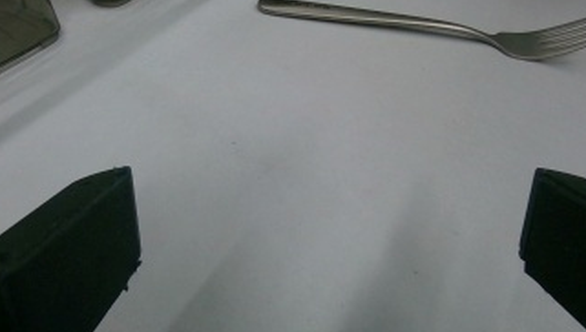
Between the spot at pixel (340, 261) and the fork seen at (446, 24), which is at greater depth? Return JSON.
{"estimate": "fork seen at (446, 24)"}
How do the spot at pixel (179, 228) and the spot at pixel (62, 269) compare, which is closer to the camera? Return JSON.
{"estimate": "spot at pixel (62, 269)"}
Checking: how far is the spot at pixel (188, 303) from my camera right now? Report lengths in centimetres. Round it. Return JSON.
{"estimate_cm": 12}
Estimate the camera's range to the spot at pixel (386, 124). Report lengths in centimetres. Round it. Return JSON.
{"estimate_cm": 17}
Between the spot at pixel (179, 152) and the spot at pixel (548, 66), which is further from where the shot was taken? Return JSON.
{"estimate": "spot at pixel (548, 66)"}
